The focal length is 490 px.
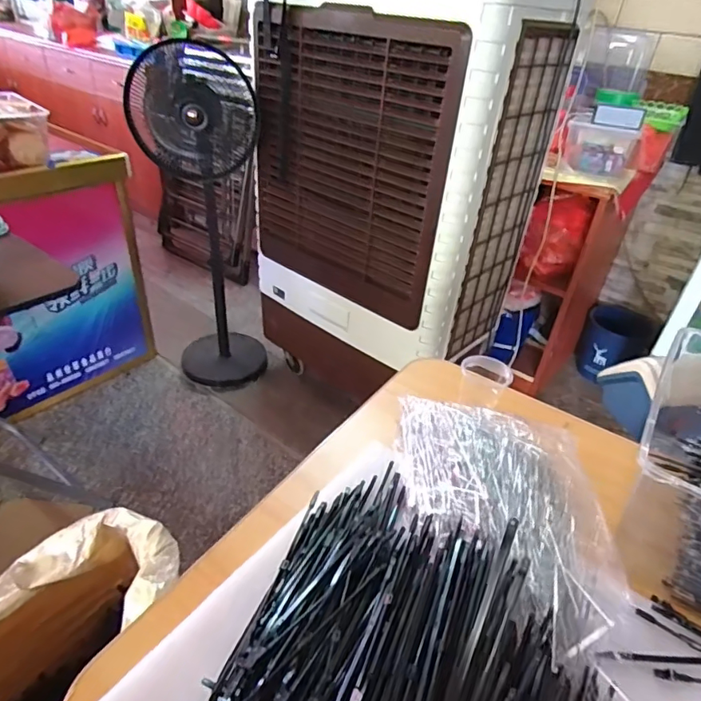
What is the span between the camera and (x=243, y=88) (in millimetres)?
1223

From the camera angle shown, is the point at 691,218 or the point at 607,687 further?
the point at 691,218

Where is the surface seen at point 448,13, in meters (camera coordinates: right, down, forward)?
(0.176, -0.604, 0.895)

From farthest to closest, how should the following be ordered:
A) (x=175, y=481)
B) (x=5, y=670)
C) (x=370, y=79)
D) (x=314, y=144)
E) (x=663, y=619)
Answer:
(x=175, y=481) > (x=314, y=144) > (x=370, y=79) > (x=5, y=670) > (x=663, y=619)

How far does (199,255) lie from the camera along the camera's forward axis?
8.839ft

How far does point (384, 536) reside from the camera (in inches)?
17.66

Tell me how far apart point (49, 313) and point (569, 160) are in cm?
162.4

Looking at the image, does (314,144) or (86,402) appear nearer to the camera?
(314,144)

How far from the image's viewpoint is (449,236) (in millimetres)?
1088

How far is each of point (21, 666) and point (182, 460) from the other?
68.7 cm

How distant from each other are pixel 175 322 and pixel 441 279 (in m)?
1.161

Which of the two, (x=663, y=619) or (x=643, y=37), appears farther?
(x=643, y=37)

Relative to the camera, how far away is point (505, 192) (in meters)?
1.136

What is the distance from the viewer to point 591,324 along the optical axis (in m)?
1.907

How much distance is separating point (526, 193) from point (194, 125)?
82.8 cm

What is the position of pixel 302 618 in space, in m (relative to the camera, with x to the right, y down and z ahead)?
(-0.036, 0.201, 0.367)

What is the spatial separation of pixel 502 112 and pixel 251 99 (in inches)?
25.10

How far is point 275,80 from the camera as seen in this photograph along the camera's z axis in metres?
1.241

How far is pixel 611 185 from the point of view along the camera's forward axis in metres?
1.321

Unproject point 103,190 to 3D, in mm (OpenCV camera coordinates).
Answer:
(-715, -463, 1450)

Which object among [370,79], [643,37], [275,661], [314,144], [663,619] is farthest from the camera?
[643,37]

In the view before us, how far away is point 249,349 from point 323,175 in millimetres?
776

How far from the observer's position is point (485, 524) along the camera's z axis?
448 mm
